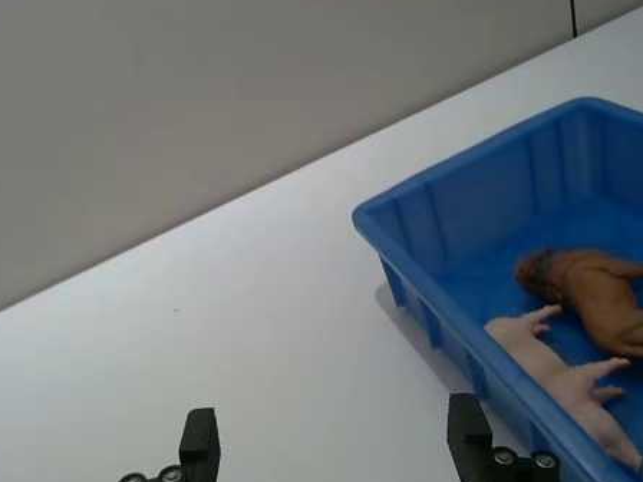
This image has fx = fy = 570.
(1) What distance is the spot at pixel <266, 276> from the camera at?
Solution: Roughly 0.441 m.
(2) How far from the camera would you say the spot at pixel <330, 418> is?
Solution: Roughly 0.317 m.
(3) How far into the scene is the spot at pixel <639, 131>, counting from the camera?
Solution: Roughly 0.325 m.
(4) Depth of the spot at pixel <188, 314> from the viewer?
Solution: Roughly 0.430 m.
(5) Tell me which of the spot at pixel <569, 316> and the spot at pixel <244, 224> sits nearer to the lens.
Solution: The spot at pixel <569, 316>.
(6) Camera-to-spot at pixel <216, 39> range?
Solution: Roughly 0.500 m.
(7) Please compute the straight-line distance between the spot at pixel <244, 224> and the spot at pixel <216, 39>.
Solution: Roughly 0.168 m.
